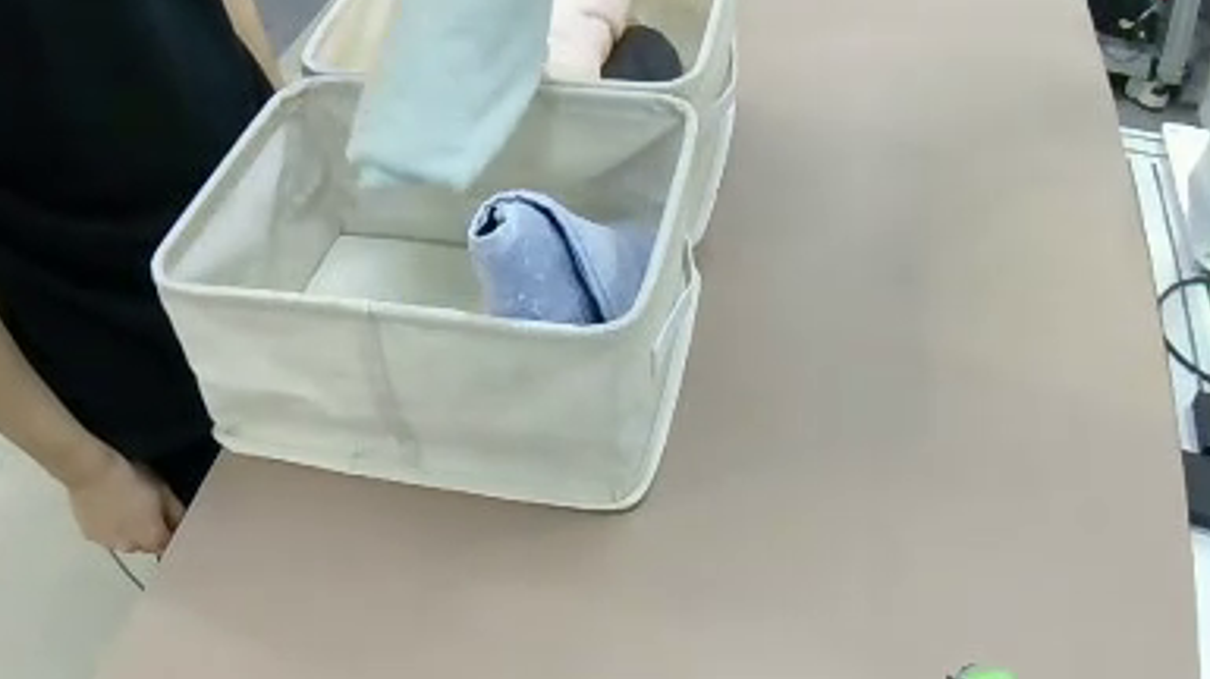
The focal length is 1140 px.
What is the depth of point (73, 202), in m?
0.762
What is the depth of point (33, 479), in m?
1.909
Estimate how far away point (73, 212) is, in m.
0.769
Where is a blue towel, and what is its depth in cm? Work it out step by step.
Position in the image: (548, 265)
Edges: (536, 318), (571, 211)
Span in pixels = √((571 − 536)² + (318 − 211)²) = 113 px
Actual span ≈ 5.8 cm
Depth = focal length × actual span ÷ span in pixels = 1140 × 5.8 ÷ 113 = 58.5 cm
